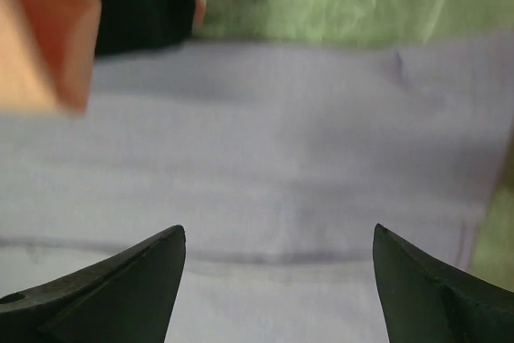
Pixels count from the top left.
The side-to-side move that centers the gripper on the purple cloth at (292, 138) is 0.007 m to the right.
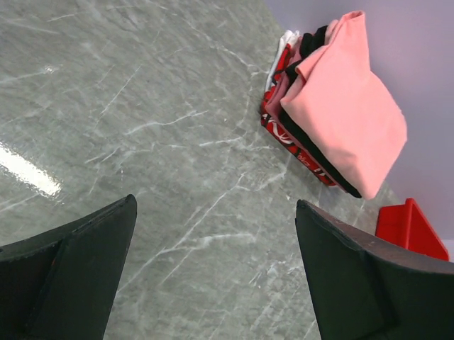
The side-to-side move that centers the gripper on the folded black t-shirt at (312, 149) is 0.147 m to the right.
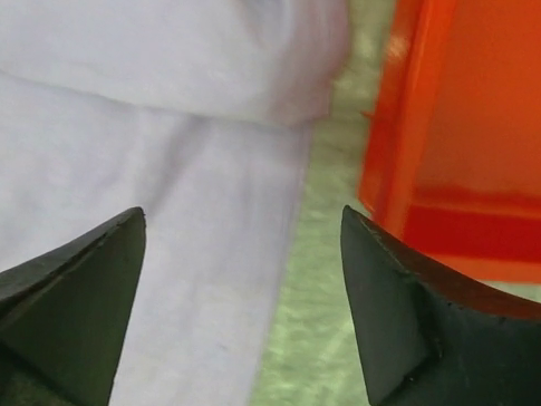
The side-to-side move that centers the gripper on the red tray at (492, 67) is 0.159 m to the right.
